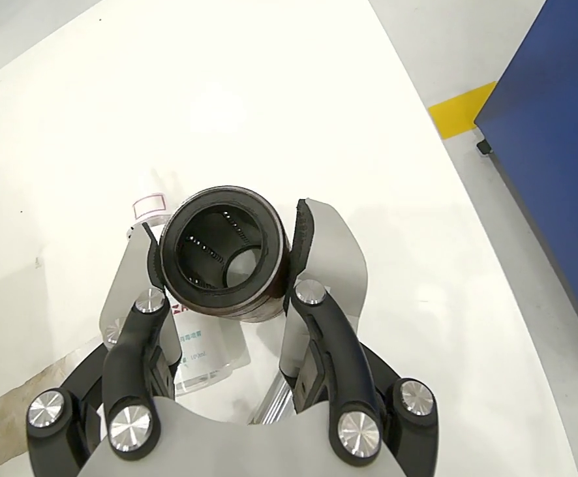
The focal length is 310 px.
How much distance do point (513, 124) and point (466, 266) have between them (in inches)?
25.91

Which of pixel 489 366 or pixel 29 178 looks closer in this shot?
pixel 489 366

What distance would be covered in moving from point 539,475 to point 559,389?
0.820 m

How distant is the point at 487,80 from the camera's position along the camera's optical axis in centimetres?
83.2

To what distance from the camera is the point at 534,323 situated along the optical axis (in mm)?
774

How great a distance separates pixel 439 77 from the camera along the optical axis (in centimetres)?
86.1

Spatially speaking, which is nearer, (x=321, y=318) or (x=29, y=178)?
(x=321, y=318)

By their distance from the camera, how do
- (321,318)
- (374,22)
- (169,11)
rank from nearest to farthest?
(321,318) → (374,22) → (169,11)

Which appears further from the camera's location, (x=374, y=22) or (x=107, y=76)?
(x=107, y=76)

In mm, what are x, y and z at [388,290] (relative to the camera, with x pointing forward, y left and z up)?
(173, -50, -28)

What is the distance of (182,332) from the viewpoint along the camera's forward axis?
0.155 metres

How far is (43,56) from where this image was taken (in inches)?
10.80

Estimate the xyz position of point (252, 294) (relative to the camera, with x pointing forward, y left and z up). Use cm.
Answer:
(10.7, 1.4, -1.9)

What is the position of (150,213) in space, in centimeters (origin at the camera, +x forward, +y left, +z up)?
(16.9, 8.0, 1.3)

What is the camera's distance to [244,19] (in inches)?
8.81

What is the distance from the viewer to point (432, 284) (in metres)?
0.169

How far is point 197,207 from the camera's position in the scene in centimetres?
11.3

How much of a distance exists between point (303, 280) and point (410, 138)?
128mm

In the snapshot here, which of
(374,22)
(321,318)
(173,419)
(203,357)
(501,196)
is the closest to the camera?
(173,419)

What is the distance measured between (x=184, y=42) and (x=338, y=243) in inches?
8.96

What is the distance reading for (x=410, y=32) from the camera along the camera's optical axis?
898 mm

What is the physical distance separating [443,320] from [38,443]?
0.166m

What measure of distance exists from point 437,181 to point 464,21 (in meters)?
0.994
